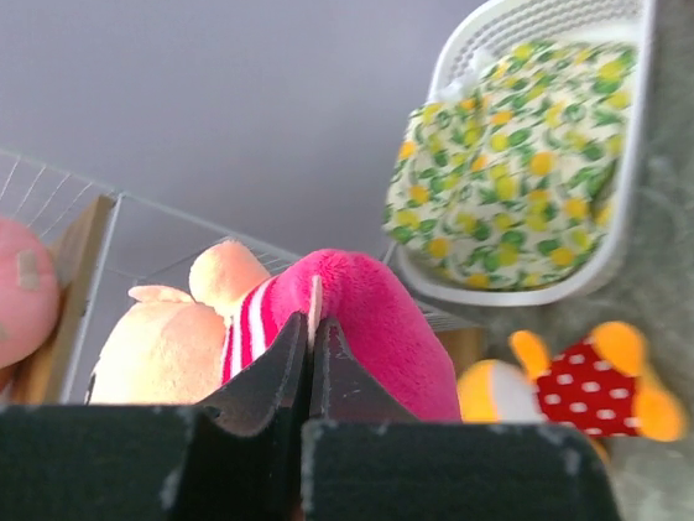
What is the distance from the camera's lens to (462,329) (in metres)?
0.551

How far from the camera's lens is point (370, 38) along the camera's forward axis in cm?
57.5

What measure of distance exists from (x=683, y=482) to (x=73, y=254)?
0.474 meters

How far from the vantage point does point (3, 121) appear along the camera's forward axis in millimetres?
413

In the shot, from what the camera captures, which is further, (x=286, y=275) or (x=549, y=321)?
(x=549, y=321)

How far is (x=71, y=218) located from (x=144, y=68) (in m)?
0.195

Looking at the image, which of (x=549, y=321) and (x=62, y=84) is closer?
(x=62, y=84)

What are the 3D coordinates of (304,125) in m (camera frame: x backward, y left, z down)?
(-0.569, 0.050, -0.158)

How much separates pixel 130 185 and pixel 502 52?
0.453 meters

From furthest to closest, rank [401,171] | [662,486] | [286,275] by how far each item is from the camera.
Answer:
[401,171], [662,486], [286,275]

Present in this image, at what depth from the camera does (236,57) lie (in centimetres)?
49.9

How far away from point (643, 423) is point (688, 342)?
8.5 cm

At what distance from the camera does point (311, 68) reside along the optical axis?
1.795 feet

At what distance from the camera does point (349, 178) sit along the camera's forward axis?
0.633 meters

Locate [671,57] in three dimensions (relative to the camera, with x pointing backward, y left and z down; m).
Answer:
(-0.481, -0.318, -0.199)

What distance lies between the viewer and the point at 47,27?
1.334 ft

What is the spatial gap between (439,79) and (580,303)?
30.9 cm

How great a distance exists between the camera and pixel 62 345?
26.2 centimetres

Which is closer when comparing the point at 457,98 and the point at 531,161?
the point at 531,161

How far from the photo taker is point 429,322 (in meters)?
0.529

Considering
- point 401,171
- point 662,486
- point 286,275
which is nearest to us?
point 286,275

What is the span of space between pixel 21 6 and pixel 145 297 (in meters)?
0.320

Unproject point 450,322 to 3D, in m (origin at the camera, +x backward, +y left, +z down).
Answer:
(-0.527, -0.112, 0.067)
